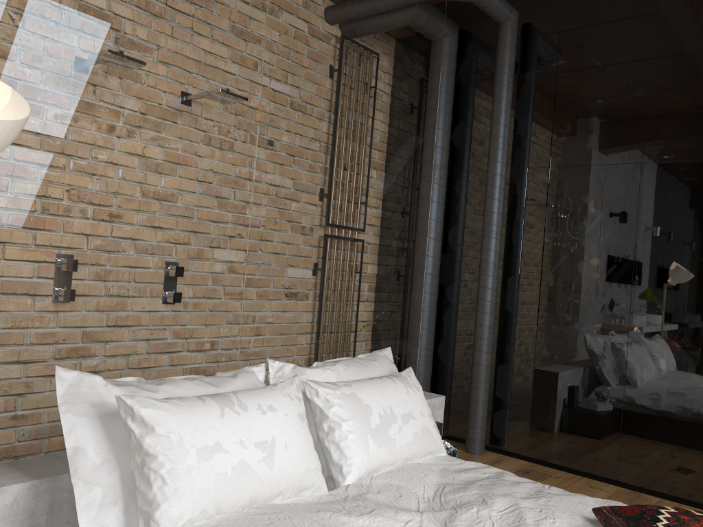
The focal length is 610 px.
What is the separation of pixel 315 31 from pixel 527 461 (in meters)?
3.08

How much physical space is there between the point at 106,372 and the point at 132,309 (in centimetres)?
24

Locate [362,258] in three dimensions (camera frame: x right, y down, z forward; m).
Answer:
(0.06, -0.03, 3.23)

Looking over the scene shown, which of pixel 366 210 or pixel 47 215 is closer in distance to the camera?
pixel 47 215

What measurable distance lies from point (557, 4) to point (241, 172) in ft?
9.41

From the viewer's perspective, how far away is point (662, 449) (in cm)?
363

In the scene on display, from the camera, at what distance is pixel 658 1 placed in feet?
12.4

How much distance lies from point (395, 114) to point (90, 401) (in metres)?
2.25

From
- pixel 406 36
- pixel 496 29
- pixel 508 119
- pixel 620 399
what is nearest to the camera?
pixel 406 36

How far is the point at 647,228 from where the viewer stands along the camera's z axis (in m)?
3.76

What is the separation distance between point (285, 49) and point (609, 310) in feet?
8.45

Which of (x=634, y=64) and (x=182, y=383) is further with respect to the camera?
(x=634, y=64)

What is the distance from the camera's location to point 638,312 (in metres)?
3.76

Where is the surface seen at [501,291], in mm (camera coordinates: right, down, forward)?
(1071, 203, 4345)

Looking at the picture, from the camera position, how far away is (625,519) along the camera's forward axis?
74.3 inches

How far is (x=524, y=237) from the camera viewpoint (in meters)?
4.26

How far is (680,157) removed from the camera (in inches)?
144

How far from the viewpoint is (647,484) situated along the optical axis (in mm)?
3667

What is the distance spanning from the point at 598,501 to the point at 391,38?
8.09ft

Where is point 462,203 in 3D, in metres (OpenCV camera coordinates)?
(0.84, -0.45, 4.59)

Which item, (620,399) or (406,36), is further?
(620,399)

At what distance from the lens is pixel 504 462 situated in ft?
13.2

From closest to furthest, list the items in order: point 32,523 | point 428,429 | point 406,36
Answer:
point 32,523 < point 428,429 < point 406,36
